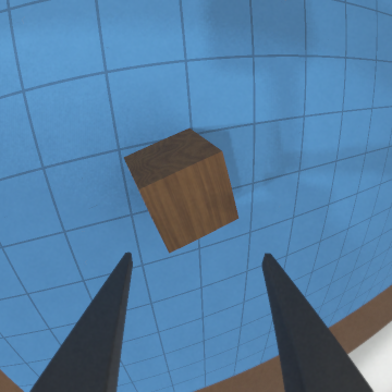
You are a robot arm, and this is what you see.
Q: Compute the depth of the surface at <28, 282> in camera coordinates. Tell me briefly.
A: Around 0.222 m.
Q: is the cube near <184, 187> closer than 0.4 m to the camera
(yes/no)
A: yes
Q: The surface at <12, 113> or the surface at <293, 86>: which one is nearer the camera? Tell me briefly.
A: Closer: the surface at <12, 113>
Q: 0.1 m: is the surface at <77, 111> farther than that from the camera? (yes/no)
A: yes
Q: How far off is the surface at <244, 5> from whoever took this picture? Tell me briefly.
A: Estimated at 0.186 m.
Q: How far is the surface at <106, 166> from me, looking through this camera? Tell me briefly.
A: Close to 0.205 m.
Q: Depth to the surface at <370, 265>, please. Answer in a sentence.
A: That's 0.476 m.
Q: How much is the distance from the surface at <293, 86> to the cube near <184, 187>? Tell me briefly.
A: ~0.143 m
